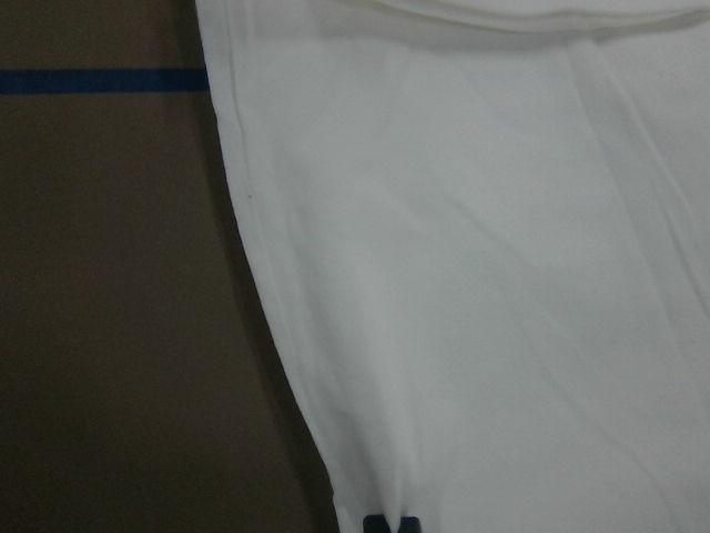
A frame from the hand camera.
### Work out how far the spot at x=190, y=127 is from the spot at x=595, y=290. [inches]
6.7

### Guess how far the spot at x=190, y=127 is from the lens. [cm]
19.4

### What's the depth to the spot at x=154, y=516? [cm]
16.1

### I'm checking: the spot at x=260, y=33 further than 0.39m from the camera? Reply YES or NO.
NO.

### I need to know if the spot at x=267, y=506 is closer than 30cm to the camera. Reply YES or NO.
YES.

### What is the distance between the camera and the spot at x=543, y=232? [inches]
8.3

